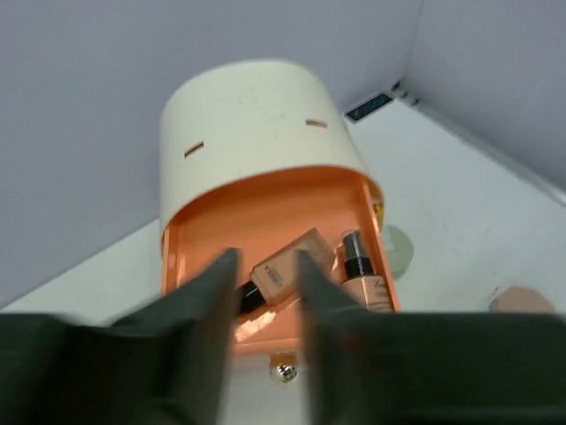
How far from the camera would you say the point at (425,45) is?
67.8 centimetres
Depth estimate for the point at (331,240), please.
33.2 centimetres
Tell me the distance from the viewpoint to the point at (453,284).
48.4 centimetres
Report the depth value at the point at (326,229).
33.9 centimetres
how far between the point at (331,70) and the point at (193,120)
34.7 centimetres
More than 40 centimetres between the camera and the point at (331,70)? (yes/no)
Yes
